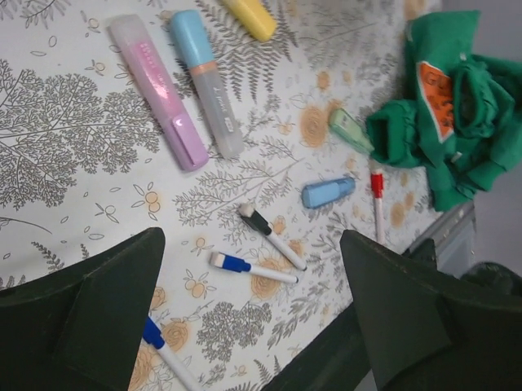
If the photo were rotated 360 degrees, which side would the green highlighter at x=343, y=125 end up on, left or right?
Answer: right
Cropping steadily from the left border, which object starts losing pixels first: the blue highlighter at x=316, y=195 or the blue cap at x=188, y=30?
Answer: the blue cap
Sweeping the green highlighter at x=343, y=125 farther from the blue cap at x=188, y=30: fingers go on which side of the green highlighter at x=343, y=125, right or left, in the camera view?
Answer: left
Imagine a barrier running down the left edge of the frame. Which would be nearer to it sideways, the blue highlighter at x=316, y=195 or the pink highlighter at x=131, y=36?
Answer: the pink highlighter
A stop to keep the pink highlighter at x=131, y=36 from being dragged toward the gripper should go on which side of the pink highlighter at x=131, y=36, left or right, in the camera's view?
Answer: right
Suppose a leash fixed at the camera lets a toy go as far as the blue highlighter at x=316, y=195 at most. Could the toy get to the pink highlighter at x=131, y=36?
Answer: yes
